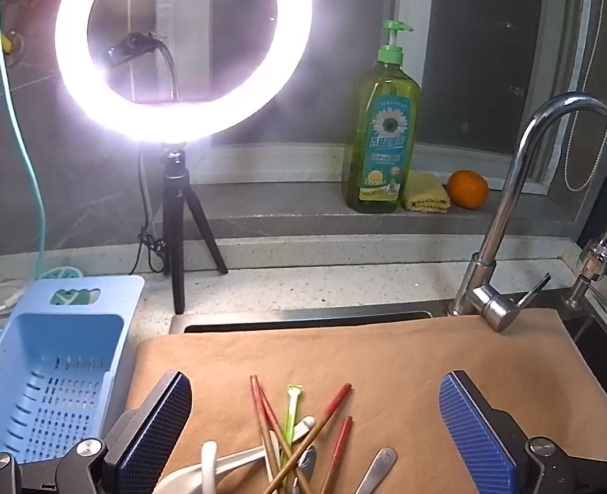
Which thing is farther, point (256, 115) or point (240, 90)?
point (256, 115)

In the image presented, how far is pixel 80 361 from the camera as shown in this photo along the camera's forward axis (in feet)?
1.180

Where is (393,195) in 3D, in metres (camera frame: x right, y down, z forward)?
(0.134, -0.078, 0.514)

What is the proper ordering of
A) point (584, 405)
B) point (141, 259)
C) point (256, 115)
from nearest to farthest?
1. point (584, 405)
2. point (141, 259)
3. point (256, 115)

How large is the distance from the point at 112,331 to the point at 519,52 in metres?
0.836

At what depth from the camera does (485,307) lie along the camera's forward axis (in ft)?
1.326

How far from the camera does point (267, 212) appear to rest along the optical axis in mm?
521

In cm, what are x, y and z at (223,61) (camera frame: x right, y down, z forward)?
(-12.0, -27.8, 46.8)

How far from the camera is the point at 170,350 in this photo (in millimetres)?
354

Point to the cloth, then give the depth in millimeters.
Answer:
(437, 355), 362 millimeters

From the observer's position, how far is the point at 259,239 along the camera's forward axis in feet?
1.730

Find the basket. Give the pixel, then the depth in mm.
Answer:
(35, 384), 320 mm

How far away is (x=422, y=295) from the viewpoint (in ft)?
1.677

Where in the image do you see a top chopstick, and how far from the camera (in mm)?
(279, 476), 232 mm

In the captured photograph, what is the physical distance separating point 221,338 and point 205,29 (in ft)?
1.406

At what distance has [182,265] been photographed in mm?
438

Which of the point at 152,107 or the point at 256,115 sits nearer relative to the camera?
the point at 152,107

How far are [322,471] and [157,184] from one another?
0.438 m

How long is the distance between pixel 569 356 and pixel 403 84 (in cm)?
42.7

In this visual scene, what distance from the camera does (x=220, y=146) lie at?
22.61 inches
